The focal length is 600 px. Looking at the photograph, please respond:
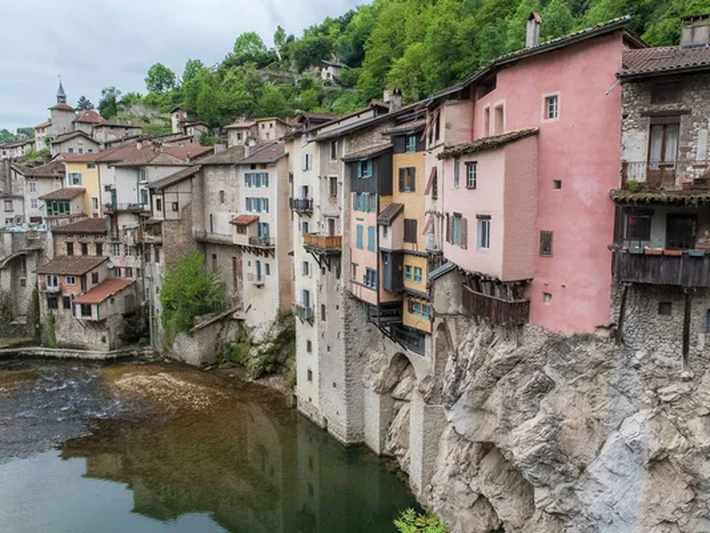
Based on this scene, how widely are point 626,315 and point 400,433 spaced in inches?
682

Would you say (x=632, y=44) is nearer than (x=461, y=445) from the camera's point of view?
Yes

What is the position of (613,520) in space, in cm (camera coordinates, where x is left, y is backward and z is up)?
(-782, -1790, -767)

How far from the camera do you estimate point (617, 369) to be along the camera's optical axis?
17902 mm

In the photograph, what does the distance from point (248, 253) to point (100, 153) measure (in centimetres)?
2698

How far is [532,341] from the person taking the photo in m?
20.1

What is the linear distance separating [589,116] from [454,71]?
4663 centimetres

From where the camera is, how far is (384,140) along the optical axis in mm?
32388

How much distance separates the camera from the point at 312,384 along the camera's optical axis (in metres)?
37.9

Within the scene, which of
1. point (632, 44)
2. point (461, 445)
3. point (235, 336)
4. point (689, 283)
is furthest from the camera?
point (235, 336)

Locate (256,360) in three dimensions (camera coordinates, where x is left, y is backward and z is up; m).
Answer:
(7.48, -45.35, -7.14)

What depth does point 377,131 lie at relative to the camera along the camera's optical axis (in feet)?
107

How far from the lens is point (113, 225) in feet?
191

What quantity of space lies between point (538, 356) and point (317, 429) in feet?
66.5

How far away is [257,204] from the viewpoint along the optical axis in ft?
158

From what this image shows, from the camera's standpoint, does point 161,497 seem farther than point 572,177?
Yes

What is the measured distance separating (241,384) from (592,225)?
1286 inches

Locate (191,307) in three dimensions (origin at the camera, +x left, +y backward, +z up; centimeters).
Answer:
(1380, -5036, -342)

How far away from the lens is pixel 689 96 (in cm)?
1623

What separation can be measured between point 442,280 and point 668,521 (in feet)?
37.0

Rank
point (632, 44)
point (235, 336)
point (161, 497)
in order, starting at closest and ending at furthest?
point (632, 44), point (161, 497), point (235, 336)

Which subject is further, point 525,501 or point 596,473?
point 525,501

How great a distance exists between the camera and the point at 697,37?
17.9 meters
